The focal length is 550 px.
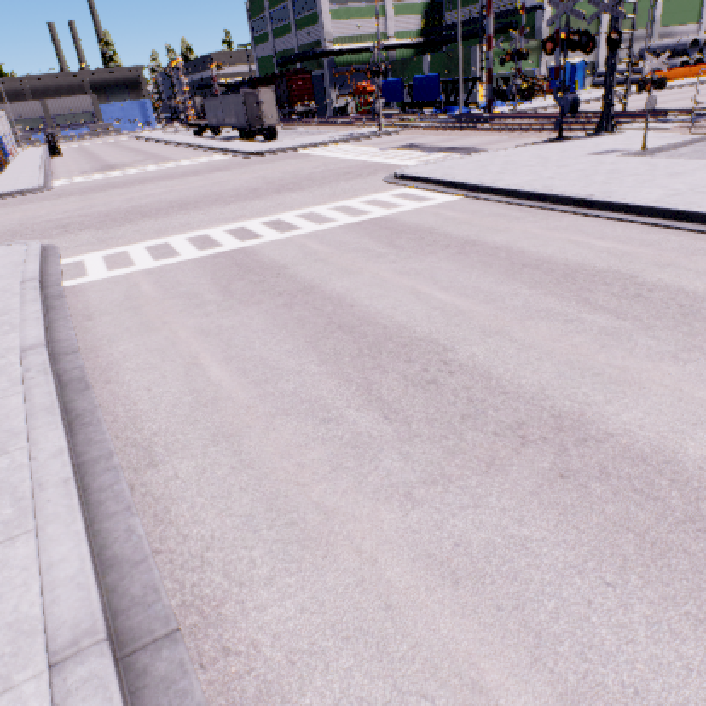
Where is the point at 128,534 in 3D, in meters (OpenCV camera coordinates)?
(-1.84, 1.49, 4.43)

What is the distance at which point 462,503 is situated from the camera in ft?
14.6

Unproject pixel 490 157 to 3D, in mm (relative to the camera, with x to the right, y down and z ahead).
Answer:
(5011, -7123, 20111)

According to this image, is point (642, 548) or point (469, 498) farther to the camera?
point (469, 498)

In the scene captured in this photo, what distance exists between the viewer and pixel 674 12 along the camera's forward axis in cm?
6147

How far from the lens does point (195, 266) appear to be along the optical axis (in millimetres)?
11915

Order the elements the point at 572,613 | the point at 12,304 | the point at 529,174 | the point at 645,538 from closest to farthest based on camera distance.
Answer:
the point at 572,613
the point at 645,538
the point at 12,304
the point at 529,174

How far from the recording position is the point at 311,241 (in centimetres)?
1285

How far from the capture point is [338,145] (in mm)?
33430

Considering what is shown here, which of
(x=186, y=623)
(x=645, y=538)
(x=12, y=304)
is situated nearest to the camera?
(x=186, y=623)

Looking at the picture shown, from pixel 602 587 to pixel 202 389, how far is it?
15.9ft

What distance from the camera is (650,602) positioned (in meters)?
3.46

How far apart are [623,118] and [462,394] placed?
91.3 feet

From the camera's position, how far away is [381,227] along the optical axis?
13323 mm

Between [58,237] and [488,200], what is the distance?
1275 centimetres

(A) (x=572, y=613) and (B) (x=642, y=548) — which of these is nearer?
(A) (x=572, y=613)

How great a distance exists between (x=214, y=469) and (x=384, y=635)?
96.0 inches

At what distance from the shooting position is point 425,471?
192 inches

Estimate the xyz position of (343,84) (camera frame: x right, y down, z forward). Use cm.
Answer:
(-106, -2993, 6146)

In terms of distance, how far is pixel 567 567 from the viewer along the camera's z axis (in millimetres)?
3779

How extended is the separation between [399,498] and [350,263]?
701cm

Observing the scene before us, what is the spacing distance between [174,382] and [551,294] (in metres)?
5.61

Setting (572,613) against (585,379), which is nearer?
(572,613)
